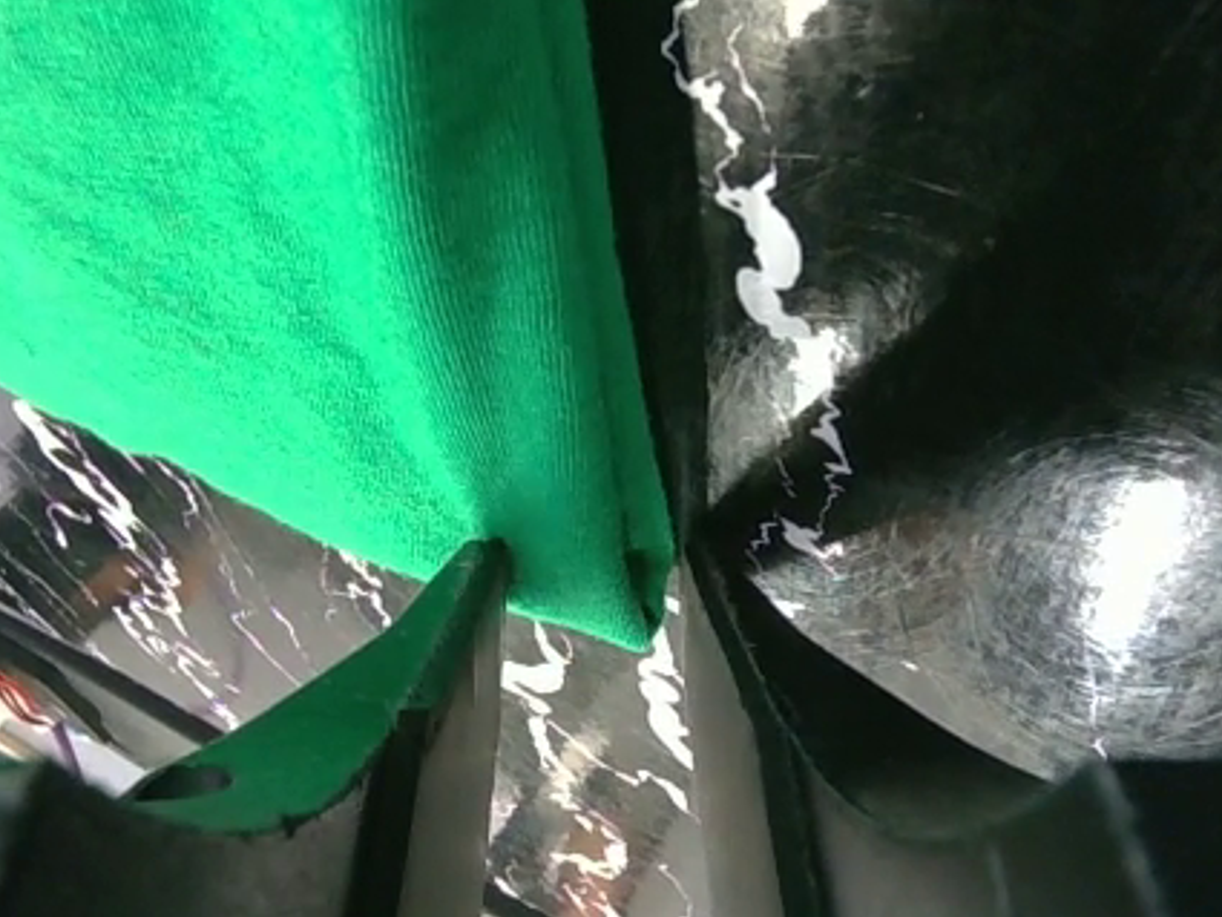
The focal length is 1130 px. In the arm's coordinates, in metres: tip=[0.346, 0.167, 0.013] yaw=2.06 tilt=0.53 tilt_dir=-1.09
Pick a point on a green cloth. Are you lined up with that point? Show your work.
Green cloth: at (127, 53)
Spot straight below the gripper: (590, 558)
Offset right in the picture ≈ -0.042 m
Offset up in the picture ≈ 0.069 m
Picture right, in the arm's axes = (cos(yaw), sin(yaw)) = (cos(2.06), sin(2.06)) = (-0.470, 0.883)
Picture up, in the arm's axes = (-sin(yaw), cos(yaw)) = (-0.883, -0.470)
Move = offset right × picture right + offset up × picture up = -0.042 × (-0.470, 0.883) + 0.069 × (-0.883, -0.470) = (-0.041, -0.070) m
New position = tip + move = (0.346, 0.167) + (-0.041, -0.070) = (0.305, 0.097) m
Distance to move = √((-0.041)² + (-0.070)²) = 0.081 m
Lined up (within 0.02 m)? 0.081 ≥ 0.02, so no
